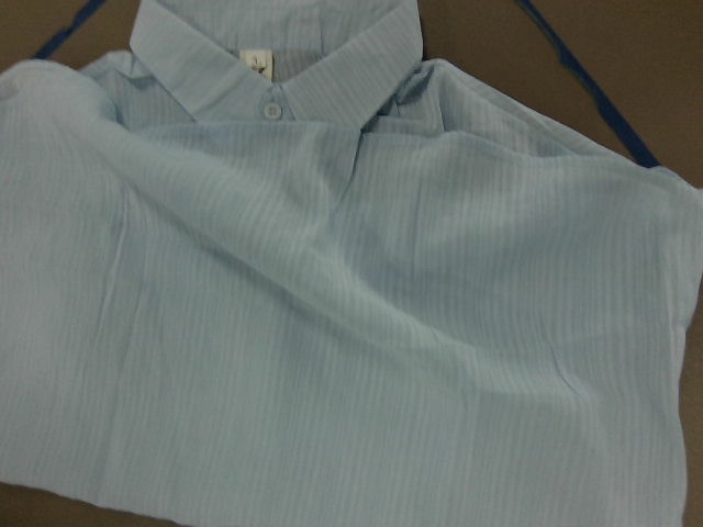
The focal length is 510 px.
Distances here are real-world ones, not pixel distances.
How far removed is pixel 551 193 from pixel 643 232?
0.192 feet

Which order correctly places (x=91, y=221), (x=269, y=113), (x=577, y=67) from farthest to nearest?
(x=91, y=221) > (x=269, y=113) > (x=577, y=67)

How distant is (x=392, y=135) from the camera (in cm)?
34.6

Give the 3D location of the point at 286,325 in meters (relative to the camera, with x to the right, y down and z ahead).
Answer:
(-0.047, 0.045, 0.358)

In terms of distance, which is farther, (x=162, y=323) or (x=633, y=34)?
(x=162, y=323)

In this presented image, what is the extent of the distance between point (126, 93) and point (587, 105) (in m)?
0.326

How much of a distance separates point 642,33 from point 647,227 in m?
0.124

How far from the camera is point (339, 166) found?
35.2cm

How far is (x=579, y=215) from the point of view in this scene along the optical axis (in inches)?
12.40

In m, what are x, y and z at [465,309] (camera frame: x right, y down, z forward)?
(0.075, 0.032, 0.340)

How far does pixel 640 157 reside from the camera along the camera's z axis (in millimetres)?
323

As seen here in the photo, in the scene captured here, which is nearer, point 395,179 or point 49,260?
point 395,179

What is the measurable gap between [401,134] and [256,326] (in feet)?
0.553

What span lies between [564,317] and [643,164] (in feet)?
0.360

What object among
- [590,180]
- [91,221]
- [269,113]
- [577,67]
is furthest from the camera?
[91,221]

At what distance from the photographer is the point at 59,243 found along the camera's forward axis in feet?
1.287

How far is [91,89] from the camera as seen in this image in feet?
1.259

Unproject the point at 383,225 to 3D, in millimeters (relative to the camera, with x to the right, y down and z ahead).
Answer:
(21, -25, 347)

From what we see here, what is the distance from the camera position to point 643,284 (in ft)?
1.027

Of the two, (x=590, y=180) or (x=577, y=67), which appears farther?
(x=577, y=67)

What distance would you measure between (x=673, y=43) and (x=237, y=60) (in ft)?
0.944

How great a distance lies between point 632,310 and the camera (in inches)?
12.39

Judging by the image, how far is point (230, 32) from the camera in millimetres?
365
